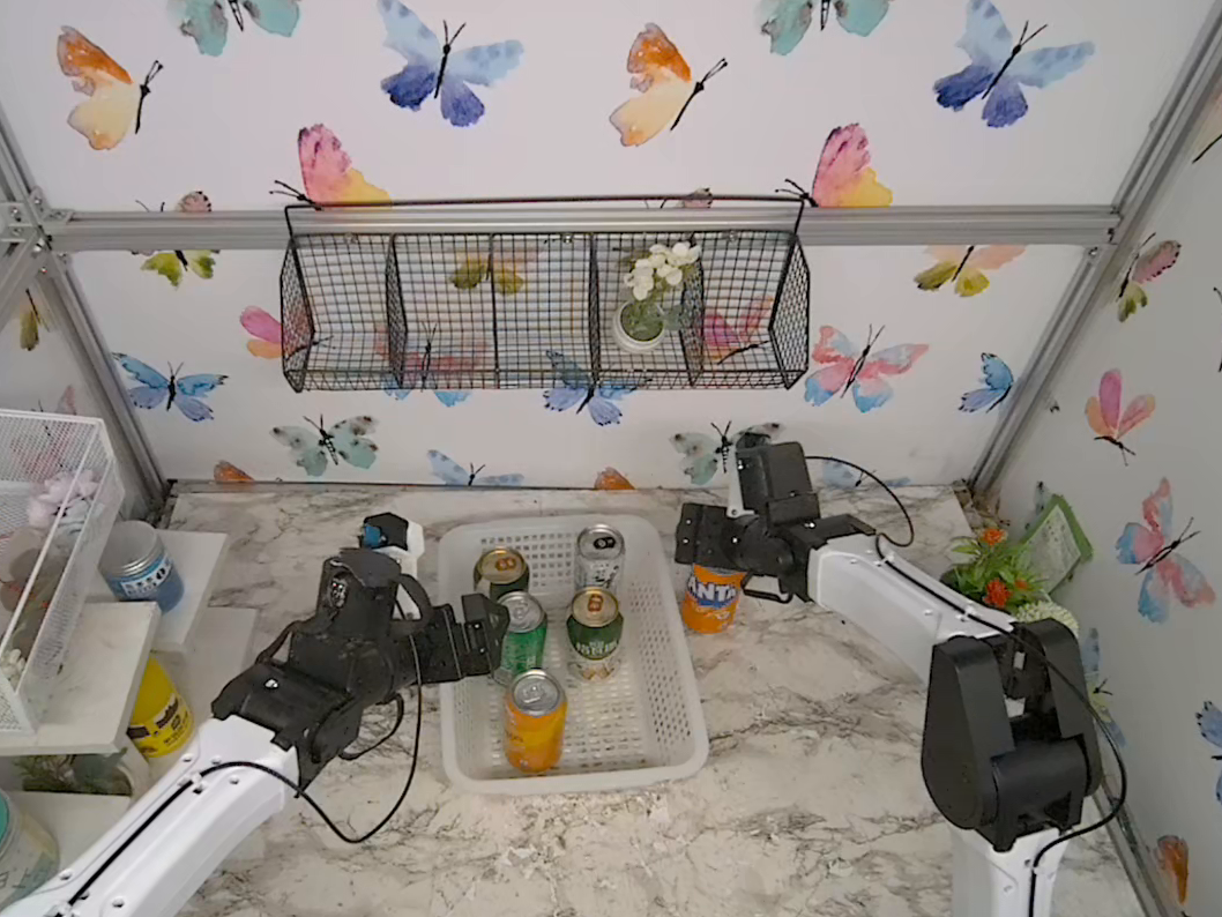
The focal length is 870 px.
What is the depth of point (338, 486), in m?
1.255
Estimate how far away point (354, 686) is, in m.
0.611
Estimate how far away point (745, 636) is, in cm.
107.4
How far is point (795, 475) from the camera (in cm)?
80.6
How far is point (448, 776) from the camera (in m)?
0.848
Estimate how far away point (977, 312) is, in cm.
103.4
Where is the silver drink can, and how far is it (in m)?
(600, 548), 0.975 m
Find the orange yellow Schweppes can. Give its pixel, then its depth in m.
(536, 702), 0.886 m
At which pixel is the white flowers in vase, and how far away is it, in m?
(640, 322), 0.976 m
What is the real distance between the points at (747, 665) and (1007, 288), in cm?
54.2
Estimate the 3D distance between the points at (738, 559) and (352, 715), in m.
0.457
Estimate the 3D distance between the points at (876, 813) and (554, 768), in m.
0.346
